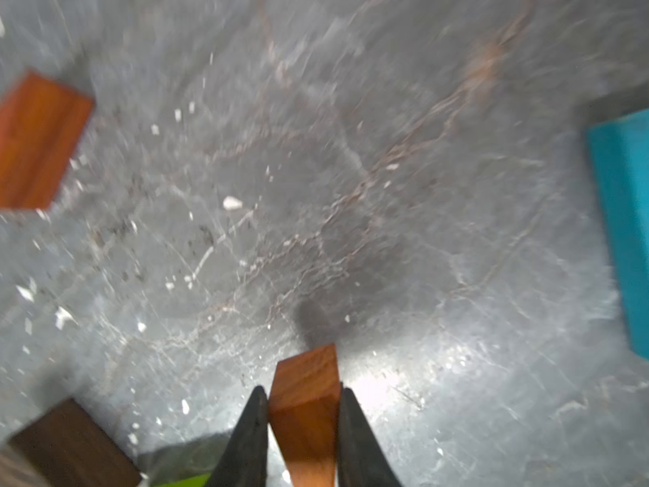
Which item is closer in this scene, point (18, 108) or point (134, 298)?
point (18, 108)

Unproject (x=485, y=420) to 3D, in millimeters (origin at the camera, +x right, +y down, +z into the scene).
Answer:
(73, 76, 130)

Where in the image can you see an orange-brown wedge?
[306,400]

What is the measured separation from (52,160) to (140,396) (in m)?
0.117

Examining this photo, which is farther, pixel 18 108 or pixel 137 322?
pixel 137 322

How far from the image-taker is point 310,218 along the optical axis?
0.125 metres

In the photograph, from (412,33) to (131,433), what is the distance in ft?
0.747

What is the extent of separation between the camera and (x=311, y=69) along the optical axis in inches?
4.72

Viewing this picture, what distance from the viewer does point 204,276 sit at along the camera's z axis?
0.131 m

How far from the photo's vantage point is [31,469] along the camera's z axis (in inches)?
4.43

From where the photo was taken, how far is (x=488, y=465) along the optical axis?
13.1 centimetres

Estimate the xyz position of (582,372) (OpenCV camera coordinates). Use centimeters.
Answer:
(11.2, 5.2, 12.5)

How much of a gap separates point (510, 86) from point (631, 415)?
5.54 inches

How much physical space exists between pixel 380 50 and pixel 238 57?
62mm

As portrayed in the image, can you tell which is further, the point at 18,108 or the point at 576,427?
the point at 576,427

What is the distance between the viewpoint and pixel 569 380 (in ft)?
0.413

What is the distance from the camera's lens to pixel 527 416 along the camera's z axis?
0.128 meters

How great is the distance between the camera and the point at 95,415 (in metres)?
0.141
